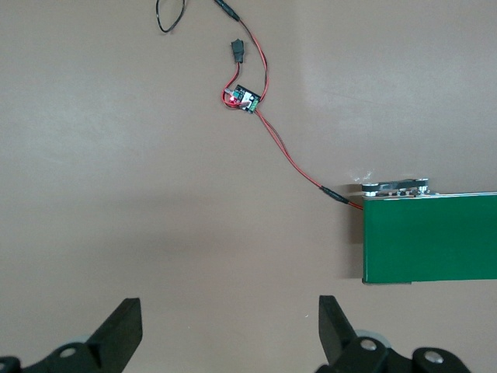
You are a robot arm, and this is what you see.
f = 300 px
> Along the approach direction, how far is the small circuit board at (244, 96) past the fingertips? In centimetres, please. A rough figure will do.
40 cm.
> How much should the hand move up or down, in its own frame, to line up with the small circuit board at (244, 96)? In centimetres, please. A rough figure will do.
20 cm up.
